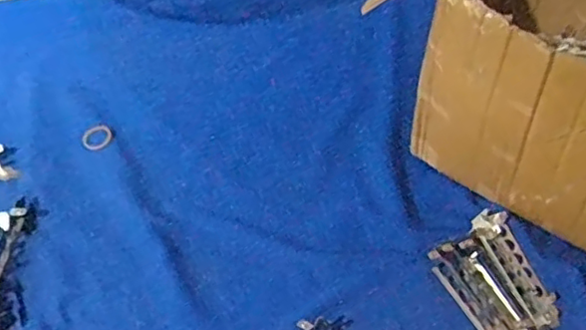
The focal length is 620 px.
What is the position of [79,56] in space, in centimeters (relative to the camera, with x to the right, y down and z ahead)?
(-24.8, -12.4, 78.5)

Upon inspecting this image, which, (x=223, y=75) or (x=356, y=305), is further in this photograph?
(x=223, y=75)

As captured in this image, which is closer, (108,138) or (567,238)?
(567,238)

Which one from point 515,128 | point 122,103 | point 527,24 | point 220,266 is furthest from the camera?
point 122,103

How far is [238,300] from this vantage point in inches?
20.71

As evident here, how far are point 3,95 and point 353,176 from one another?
410 millimetres

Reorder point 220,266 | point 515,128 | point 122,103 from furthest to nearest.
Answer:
1. point 122,103
2. point 220,266
3. point 515,128

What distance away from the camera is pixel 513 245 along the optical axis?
0.534 m

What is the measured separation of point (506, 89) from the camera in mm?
480

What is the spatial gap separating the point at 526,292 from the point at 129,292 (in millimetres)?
342

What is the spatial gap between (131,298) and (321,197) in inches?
7.75

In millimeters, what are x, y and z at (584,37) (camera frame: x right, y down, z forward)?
(292, -127, 608)

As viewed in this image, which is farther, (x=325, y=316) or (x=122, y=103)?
(x=122, y=103)

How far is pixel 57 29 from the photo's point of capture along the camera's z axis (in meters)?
0.828

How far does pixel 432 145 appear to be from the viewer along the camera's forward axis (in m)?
0.596

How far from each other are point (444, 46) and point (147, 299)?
0.327 m

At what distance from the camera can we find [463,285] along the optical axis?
1.686 feet

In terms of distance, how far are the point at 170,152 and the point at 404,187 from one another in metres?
0.243

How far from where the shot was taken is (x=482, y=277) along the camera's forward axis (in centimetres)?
50.9

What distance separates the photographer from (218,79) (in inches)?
29.16

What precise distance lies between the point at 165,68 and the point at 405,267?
388mm

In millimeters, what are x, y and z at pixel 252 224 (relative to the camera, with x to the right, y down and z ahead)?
(-36, 58, 589)

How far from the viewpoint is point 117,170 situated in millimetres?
649
